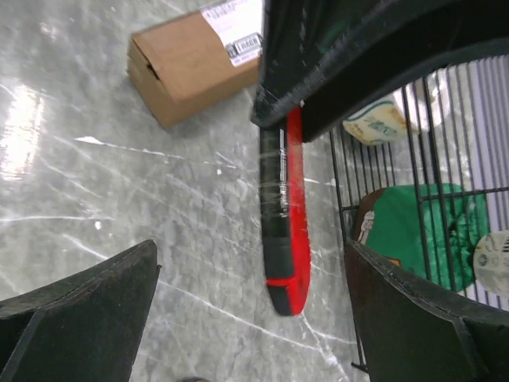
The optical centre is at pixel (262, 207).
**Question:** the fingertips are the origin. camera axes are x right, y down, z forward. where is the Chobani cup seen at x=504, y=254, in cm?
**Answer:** (23.8, 2.8, 17.7)

